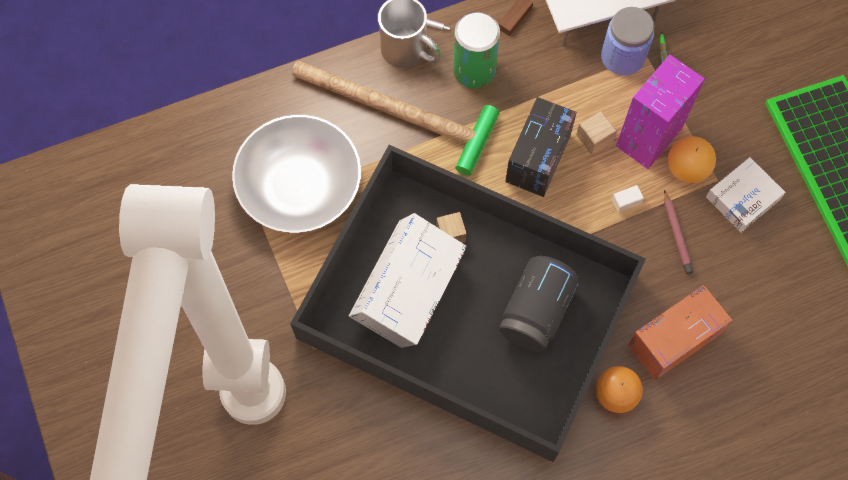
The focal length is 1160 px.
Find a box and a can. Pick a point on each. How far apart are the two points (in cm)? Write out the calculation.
Box: at (745, 194), depth ≈ 170.0 cm
Can: at (476, 50), depth ≈ 168.5 cm
Offset in the image plane ≈ 44.6 cm
Depth offset = 170.0 - 168.5 = 1.5 cm
Distance = sqrt(offset in the image plane^2 + depth offset^2) = sqrt(44.6^2 + 1.5^2) = 44.6 cm
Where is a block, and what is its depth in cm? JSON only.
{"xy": [627, 198], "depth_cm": 170.4}
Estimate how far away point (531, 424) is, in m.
1.61
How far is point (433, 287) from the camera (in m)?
1.61
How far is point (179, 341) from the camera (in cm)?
165.6
